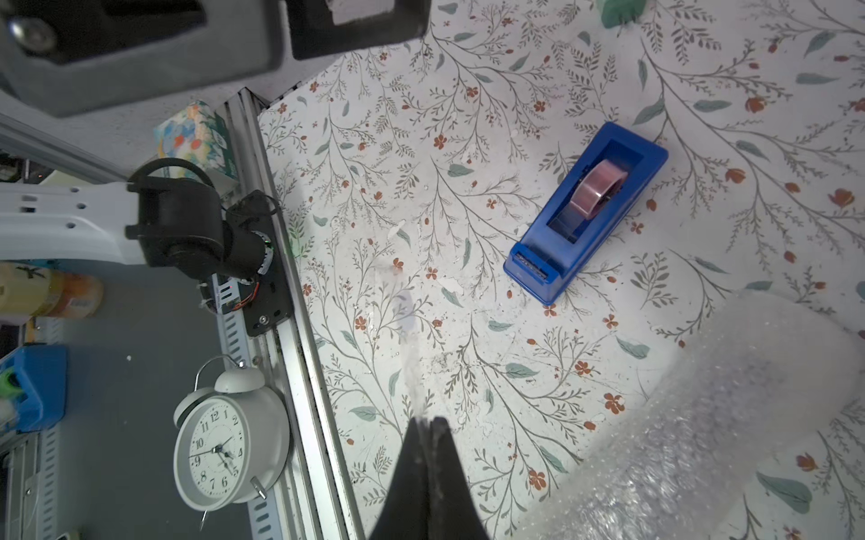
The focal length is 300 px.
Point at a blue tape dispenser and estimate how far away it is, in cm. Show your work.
Location: (620, 162)
Edges: (556, 191), (611, 231)
Apparent size = sqrt((611 - 556)^2 + (231 - 191)^2) = 68 px
True size ≈ 5.7 cm
Distance from the camera = focal length * true size / apparent size = 300 * 5.7 / 68 = 25.1 cm
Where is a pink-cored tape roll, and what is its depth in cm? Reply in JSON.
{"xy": [599, 186], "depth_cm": 24.8}
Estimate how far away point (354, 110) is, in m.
0.455
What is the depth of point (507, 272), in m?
0.317
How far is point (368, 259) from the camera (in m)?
0.387
